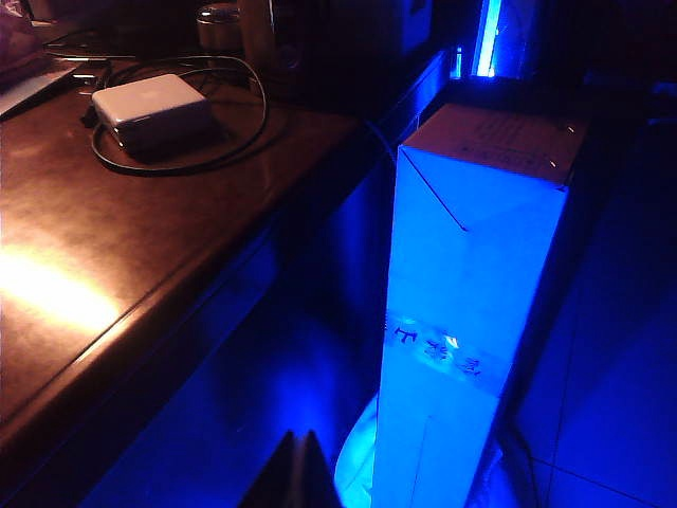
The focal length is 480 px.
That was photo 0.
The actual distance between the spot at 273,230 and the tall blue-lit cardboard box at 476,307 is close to 17.1 cm.
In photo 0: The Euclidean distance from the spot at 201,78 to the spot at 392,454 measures 48.3 cm.
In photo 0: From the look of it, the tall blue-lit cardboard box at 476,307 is 38.0 cm from the camera.
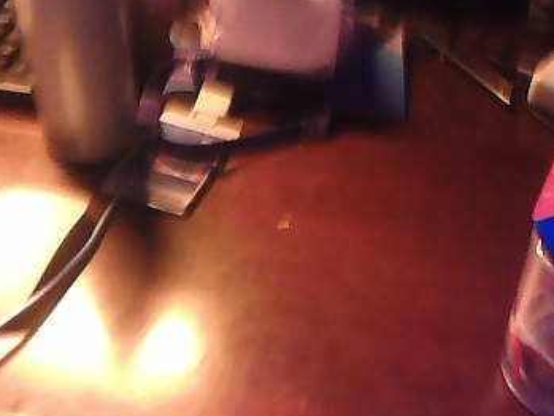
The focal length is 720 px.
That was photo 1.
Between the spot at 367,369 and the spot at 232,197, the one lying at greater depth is the spot at 232,197.
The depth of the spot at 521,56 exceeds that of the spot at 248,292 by 24.6 cm.
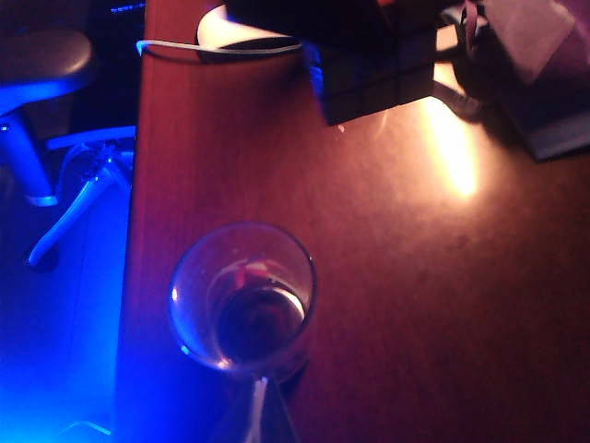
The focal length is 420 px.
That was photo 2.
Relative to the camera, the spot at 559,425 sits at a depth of 26.2 cm.
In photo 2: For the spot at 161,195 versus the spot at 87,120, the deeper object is the spot at 87,120.
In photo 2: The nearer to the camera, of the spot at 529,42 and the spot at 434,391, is the spot at 434,391.
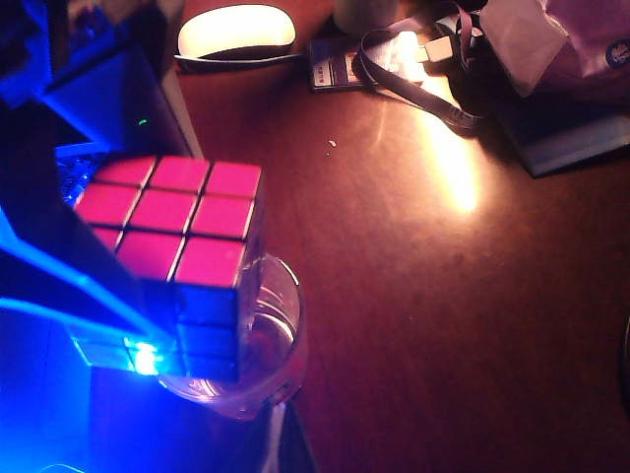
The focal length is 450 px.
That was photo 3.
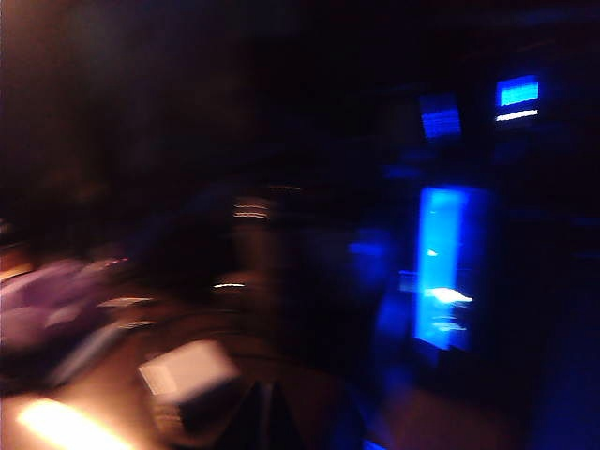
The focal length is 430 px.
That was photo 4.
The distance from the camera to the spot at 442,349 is 53.7 cm.
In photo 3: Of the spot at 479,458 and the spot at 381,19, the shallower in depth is the spot at 479,458.
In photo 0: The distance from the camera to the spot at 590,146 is 35.6 cm.
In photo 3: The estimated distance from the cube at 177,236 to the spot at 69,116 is 6.5 cm.
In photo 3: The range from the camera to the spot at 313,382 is 29.3 cm.
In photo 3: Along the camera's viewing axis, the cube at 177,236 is 14.2 cm out.
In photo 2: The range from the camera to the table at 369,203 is 34.4 cm.
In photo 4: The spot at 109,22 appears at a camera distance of 81.0 cm.
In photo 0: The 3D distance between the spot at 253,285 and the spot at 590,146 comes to 26.5 cm.
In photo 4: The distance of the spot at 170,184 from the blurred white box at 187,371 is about 51.3 cm.
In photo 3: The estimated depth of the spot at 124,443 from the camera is 27.7 cm.
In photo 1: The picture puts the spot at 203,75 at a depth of 59.3 cm.
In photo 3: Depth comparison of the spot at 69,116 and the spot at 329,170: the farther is the spot at 329,170.
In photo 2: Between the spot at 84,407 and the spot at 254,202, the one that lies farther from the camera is the spot at 84,407.
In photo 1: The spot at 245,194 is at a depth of 49.5 cm.
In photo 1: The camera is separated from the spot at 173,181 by 49.9 cm.
